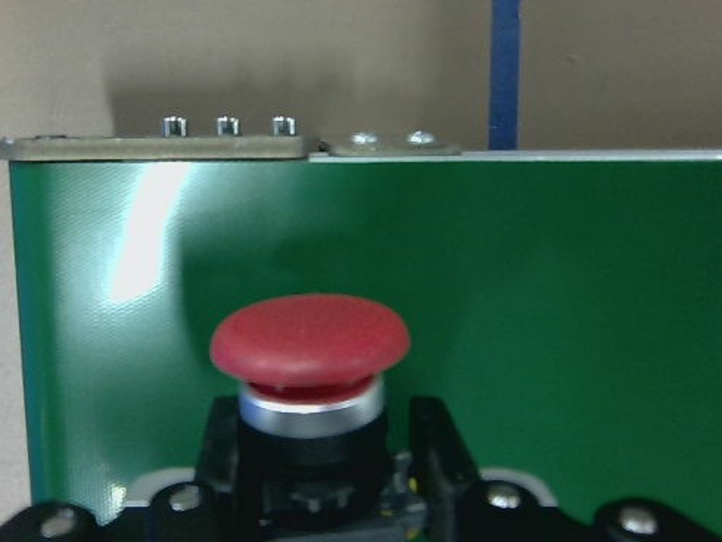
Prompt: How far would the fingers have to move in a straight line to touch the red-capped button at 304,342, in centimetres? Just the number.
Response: 3.0

